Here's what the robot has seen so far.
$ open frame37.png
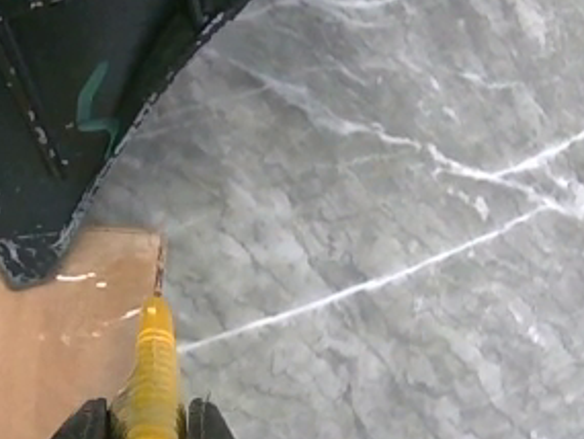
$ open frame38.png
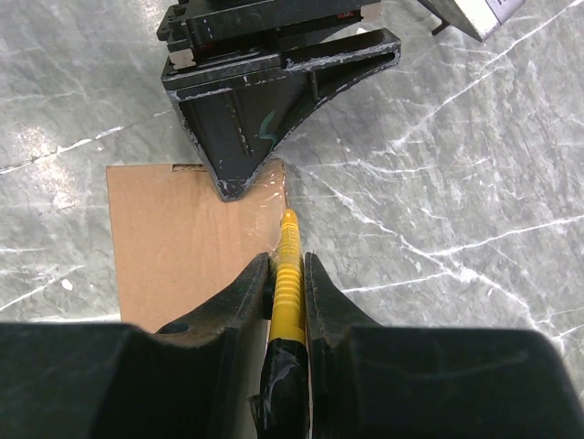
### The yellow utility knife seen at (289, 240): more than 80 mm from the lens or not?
yep

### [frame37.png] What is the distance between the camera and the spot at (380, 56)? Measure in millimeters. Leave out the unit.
315

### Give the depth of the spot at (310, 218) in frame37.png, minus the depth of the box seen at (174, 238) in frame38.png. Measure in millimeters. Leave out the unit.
96

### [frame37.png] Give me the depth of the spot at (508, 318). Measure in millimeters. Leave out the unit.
340

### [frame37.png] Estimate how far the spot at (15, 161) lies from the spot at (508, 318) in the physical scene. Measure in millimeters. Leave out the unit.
228

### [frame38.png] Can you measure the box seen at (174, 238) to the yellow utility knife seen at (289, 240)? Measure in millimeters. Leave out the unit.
83

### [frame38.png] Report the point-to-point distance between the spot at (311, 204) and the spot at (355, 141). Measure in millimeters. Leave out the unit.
65

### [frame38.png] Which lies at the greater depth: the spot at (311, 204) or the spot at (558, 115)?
spot at (558, 115)

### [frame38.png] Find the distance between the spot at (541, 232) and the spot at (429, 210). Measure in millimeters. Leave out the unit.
132

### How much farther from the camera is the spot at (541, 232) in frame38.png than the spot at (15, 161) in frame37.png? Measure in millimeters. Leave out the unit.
179

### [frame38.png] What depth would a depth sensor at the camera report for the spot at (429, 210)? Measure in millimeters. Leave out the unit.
320

